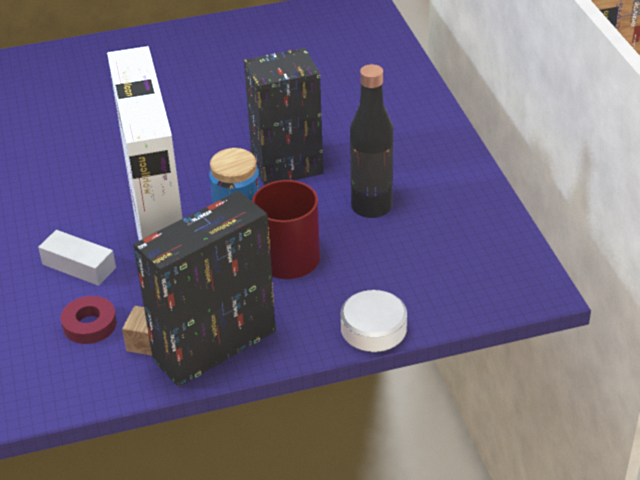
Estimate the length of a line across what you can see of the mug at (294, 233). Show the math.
True size ≈ 13.2 cm
Endpoints: (280, 181), (305, 274)
Apparent size = √((305 - 280)² + (274 - 181)²) = 96 px
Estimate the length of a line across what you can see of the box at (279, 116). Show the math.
True size ≈ 10.9 cm
Endpoints: (248, 119), (321, 113)
Apparent size = √((321 - 248)² + (119 - 113)²) = 73 px
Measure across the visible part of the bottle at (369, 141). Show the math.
True size ≈ 5.8 cm
Endpoints: (350, 141), (392, 141)
Apparent size = 392 - 350 = 42 px
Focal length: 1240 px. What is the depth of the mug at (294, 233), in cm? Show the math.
Distance = focal length · true size / apparent size = 1240 · 13.2 / 96 = 170.5 cm
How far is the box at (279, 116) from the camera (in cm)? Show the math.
Distance = focal length · true size / apparent size = 1240 · 10.9 / 73 = 185.2 cm
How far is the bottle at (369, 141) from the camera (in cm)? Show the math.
Distance = focal length · true size / apparent size = 1240 · 5.8 / 42 = 171.2 cm
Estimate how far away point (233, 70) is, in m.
2.068
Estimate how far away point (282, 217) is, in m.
1.717
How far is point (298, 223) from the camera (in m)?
1.620
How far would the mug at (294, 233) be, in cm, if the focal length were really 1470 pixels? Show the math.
Distance = focal length · true size / apparent size = 1470 · 13.2 / 96 = 202.1 cm
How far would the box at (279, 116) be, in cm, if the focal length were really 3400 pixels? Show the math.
Distance = focal length · true size / apparent size = 3400 · 10.9 / 73 = 507.7 cm
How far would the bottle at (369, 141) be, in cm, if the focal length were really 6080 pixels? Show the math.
Distance = focal length · true size / apparent size = 6080 · 5.8 / 42 = 839.6 cm
